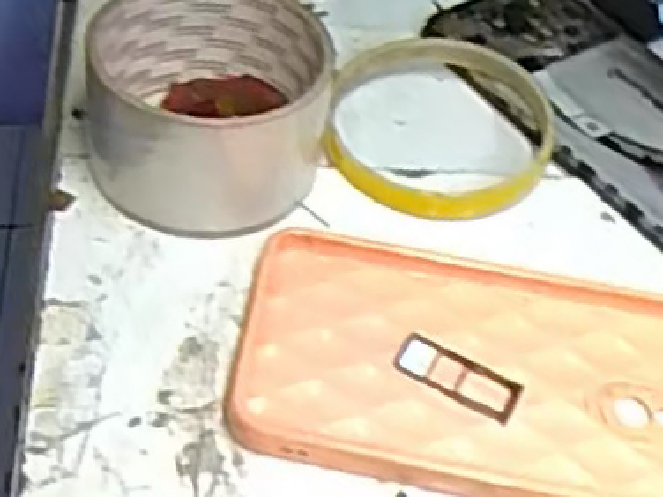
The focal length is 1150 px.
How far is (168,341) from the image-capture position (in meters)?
0.36

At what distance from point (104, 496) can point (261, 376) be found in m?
0.06

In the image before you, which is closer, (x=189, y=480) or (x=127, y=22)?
(x=189, y=480)

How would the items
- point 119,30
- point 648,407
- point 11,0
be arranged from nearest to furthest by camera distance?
point 648,407, point 119,30, point 11,0

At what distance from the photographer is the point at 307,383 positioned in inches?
13.84

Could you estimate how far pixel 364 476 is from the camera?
0.33 metres

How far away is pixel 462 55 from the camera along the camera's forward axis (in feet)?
1.48

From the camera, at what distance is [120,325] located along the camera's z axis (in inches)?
14.15

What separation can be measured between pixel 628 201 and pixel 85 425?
20.6 cm

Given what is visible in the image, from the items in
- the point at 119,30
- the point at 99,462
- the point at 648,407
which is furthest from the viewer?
the point at 119,30

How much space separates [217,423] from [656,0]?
9.12 inches

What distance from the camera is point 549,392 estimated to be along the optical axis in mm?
360

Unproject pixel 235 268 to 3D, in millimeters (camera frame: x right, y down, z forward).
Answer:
(-32, 7, 377)

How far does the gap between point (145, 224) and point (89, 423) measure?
0.259 ft

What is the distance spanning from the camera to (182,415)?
34.1cm

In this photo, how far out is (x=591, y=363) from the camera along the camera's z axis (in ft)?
1.21

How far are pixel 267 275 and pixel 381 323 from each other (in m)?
0.04

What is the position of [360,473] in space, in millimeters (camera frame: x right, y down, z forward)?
(8, 64, 334)

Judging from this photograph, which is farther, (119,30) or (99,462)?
(119,30)

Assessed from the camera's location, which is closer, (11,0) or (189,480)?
(189,480)

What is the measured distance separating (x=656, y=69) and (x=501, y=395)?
0.18 m

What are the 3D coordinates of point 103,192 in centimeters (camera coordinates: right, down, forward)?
(-8.0, -1.9, 39.6)

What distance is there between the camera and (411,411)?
352 millimetres
